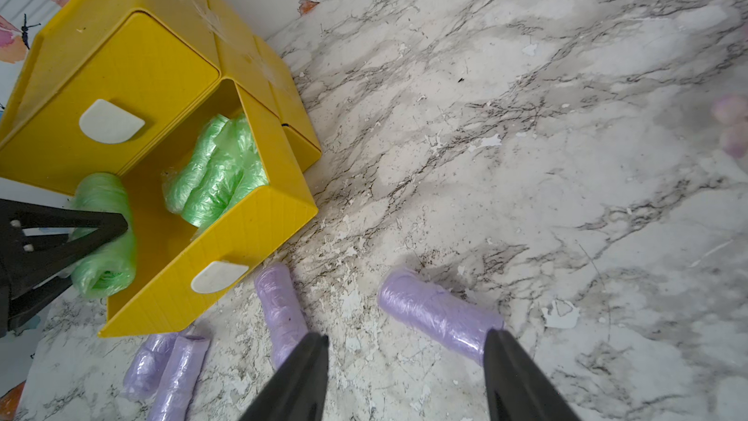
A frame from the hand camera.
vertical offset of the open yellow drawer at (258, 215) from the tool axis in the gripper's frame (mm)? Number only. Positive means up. -49
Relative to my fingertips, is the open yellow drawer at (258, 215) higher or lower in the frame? Higher.
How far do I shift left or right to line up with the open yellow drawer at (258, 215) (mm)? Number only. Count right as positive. -110
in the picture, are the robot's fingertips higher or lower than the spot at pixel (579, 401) Higher.
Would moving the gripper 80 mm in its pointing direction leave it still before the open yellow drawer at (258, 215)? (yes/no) Yes.
